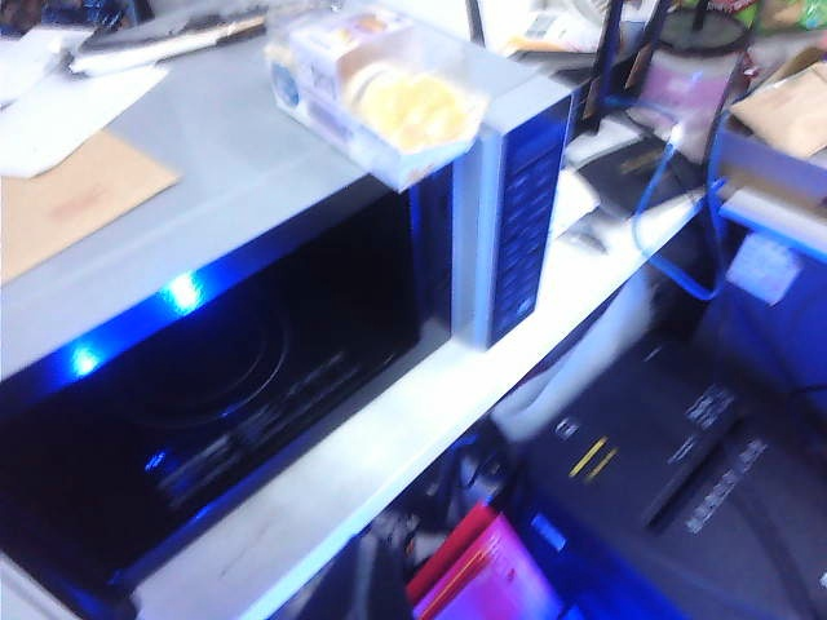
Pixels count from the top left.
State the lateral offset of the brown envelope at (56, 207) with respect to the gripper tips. Left 20.0cm.
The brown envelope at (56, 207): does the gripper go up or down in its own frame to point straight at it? Down.
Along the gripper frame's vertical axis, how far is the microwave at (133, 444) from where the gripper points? Down 24.6cm.
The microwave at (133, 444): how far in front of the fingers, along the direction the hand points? 29.7cm.
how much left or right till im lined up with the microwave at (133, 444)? Left 22.8cm.
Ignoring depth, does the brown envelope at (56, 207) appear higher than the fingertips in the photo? Yes.
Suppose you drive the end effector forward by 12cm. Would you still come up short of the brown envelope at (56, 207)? Yes.
